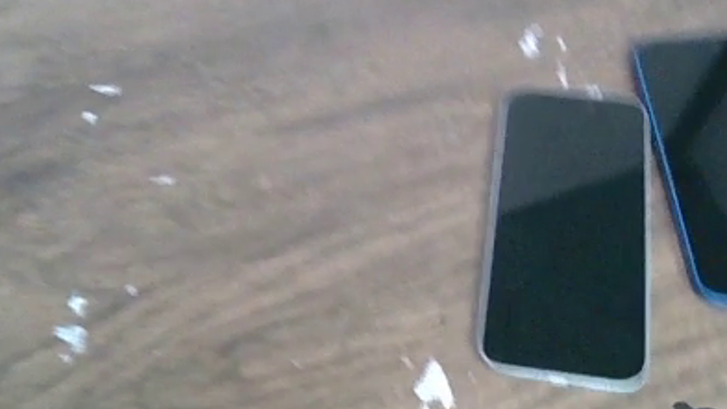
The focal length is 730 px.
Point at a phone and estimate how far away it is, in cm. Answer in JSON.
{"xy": [565, 276], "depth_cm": 32.2}
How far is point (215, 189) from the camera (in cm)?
36.1
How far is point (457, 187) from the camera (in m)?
0.355
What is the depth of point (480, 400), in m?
0.305
